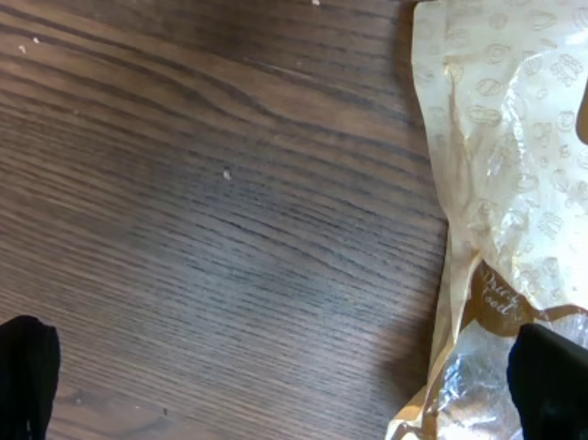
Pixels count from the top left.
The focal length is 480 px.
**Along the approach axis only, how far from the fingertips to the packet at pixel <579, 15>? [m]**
about 0.046 m

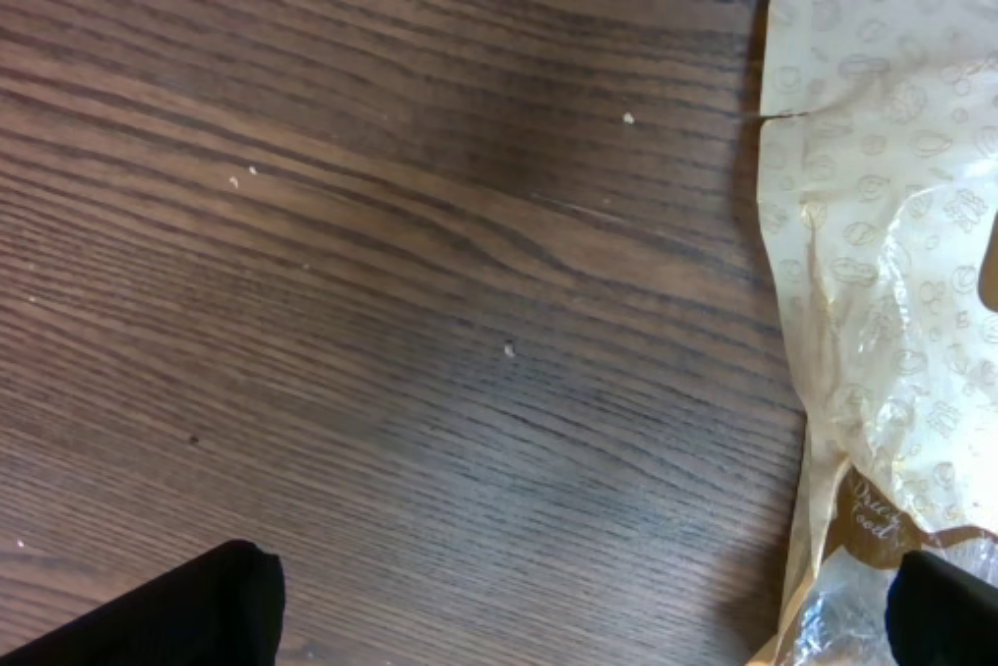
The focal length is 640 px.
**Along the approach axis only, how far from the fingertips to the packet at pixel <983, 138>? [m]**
about 0.046 m

